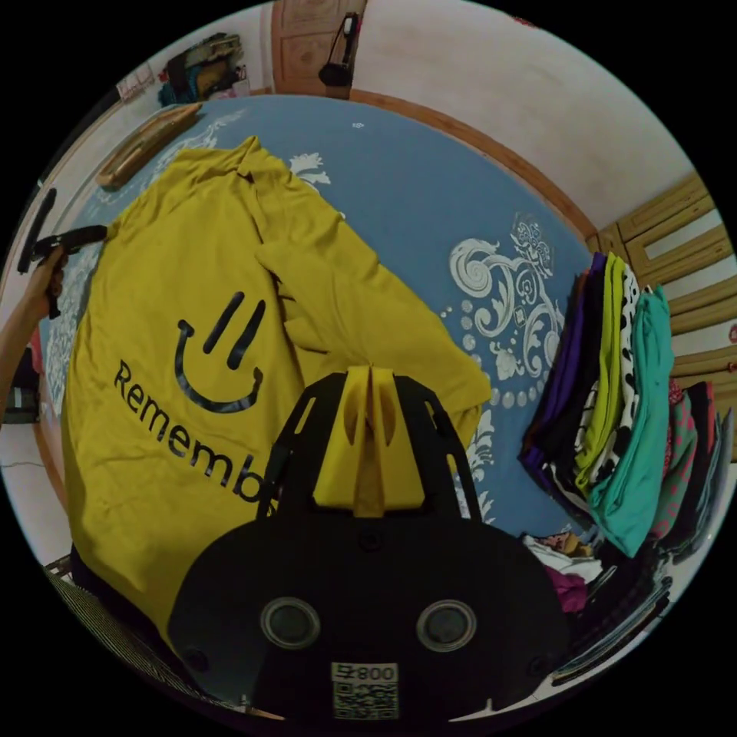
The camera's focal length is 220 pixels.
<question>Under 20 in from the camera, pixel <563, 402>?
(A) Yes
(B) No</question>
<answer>(A) Yes</answer>
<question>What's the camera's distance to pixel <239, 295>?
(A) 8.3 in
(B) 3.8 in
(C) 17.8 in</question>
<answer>(A) 8.3 in</answer>
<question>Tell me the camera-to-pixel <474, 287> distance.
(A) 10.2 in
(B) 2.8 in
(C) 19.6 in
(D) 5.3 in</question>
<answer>(A) 10.2 in</answer>
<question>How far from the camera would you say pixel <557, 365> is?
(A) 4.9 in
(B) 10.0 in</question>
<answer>(B) 10.0 in</answer>
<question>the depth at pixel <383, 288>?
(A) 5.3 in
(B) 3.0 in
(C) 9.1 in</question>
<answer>(C) 9.1 in</answer>
